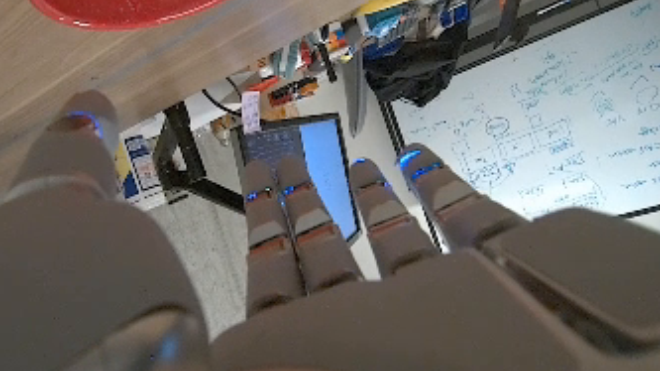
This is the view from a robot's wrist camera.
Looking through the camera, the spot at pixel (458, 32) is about 169cm away.
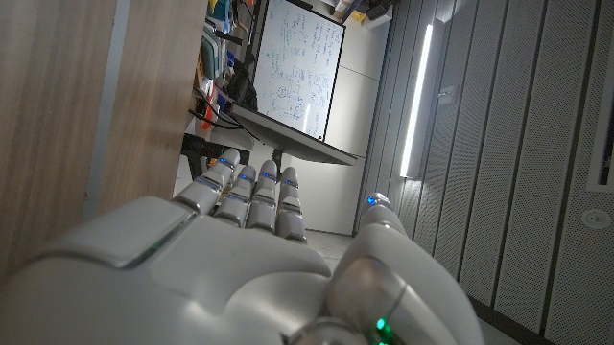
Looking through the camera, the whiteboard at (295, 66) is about 201cm away.
